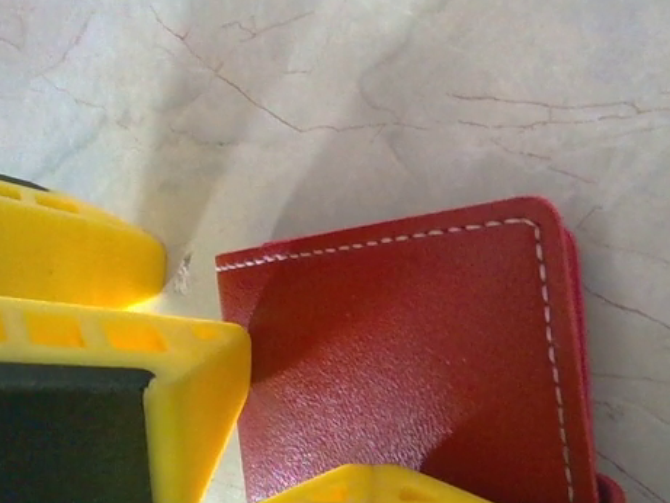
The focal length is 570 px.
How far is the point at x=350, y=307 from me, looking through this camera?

99mm

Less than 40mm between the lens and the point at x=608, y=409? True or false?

false

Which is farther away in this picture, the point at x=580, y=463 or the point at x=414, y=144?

the point at x=414, y=144

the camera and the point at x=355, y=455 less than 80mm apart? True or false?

false

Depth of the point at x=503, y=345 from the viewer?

83mm

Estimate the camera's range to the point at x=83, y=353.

84mm

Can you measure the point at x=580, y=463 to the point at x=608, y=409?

16mm

